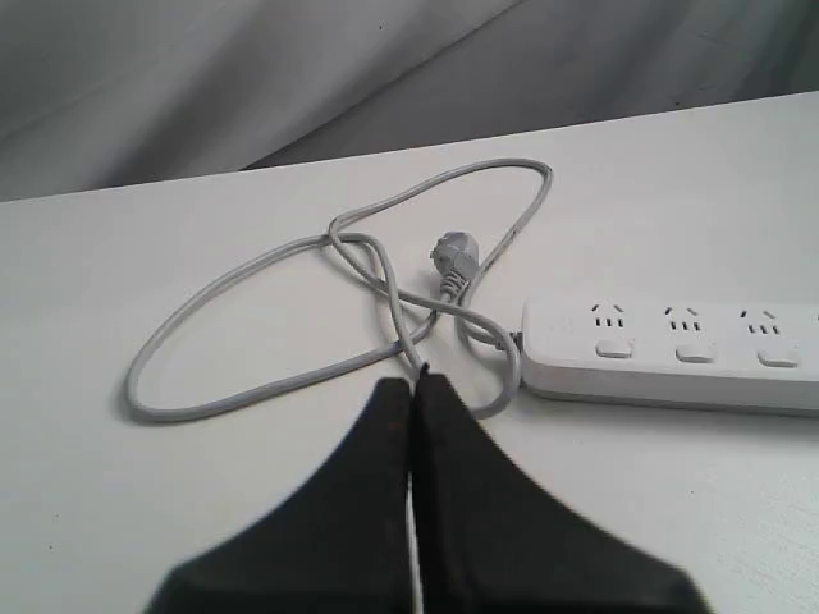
Operator: Suppose you drive the end effector forward by 4 inches. Would you still come up short of the power strip at column 621, row 351?
Robot: Yes.
Operator: The power strip at column 621, row 351 is on the left or the right of the end effector?
Robot: Right.
